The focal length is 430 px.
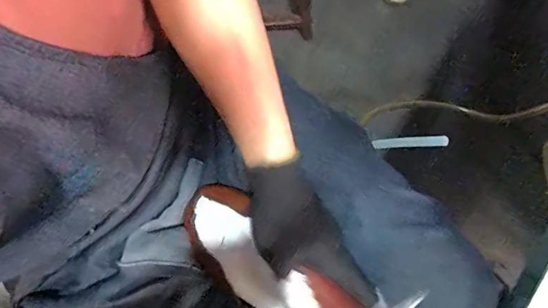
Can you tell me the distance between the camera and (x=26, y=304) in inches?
16.77

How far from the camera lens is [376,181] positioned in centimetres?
41.4

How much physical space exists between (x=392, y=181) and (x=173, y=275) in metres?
0.232

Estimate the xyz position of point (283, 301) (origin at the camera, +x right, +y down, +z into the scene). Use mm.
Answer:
(9, 124, 354)

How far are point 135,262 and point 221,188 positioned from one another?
0.105 metres

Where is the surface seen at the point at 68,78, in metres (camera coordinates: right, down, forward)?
(-0.126, -0.046, 0.281)

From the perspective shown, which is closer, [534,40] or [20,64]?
[20,64]

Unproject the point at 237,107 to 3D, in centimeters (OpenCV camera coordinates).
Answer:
(-2.8, -3.6, 34.0)

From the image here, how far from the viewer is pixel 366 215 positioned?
0.391 meters

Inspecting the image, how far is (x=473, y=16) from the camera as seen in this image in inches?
47.30

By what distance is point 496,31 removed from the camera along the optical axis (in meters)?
1.213

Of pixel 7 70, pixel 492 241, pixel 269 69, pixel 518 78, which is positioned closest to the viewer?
pixel 7 70

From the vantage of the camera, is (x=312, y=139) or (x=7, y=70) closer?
(x=7, y=70)

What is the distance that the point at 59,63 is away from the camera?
0.886 feet

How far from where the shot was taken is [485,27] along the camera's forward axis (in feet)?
4.004

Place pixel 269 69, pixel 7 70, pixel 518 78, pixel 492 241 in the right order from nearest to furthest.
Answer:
1. pixel 7 70
2. pixel 269 69
3. pixel 492 241
4. pixel 518 78

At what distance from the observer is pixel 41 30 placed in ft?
0.860

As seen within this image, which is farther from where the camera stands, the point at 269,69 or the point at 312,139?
the point at 312,139

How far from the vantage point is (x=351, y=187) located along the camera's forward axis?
40.2cm

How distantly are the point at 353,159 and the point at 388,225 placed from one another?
75 mm

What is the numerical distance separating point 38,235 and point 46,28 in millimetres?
175

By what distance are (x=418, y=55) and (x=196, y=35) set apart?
3.452 feet

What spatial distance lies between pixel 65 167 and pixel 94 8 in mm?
108
